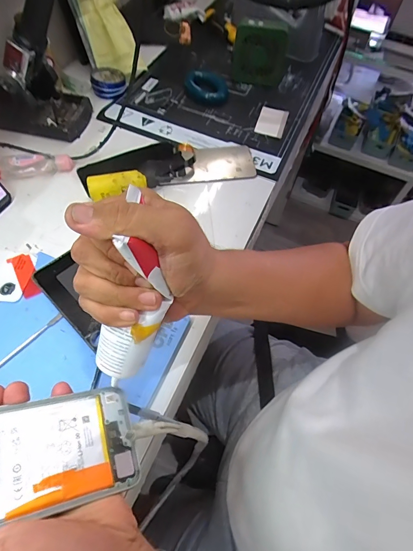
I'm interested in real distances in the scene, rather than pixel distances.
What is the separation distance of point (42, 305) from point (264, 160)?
39.7 centimetres

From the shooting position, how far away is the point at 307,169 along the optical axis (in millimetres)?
1415

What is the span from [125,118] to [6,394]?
0.508m

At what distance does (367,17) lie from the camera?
152.5 cm

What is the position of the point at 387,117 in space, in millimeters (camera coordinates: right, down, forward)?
(704, -617, 1331)

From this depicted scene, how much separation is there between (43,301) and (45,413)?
18.9cm

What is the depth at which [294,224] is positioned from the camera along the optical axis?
1.450 meters

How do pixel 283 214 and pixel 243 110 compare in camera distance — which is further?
pixel 283 214

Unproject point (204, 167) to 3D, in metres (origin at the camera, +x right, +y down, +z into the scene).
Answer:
(-0.003, -0.173, 0.547)

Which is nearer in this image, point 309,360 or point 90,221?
point 90,221

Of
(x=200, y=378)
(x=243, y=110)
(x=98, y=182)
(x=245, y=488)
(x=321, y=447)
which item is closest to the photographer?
(x=321, y=447)

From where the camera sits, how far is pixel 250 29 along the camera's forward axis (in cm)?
61.5

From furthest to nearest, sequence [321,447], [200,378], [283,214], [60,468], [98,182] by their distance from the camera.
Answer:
[283,214]
[200,378]
[98,182]
[321,447]
[60,468]

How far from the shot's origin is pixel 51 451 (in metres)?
0.240

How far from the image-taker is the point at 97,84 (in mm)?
625

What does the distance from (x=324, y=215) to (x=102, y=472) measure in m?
1.476

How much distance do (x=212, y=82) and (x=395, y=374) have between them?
1.976 feet

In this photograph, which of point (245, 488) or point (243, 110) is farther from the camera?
point (243, 110)

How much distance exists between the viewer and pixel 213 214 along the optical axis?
1.657ft

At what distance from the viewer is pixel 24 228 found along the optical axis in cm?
47.1

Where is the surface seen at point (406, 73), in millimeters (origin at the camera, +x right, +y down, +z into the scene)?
(689, -696, 1176)

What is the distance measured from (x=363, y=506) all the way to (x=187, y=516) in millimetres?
402

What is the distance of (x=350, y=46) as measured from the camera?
1.116 m
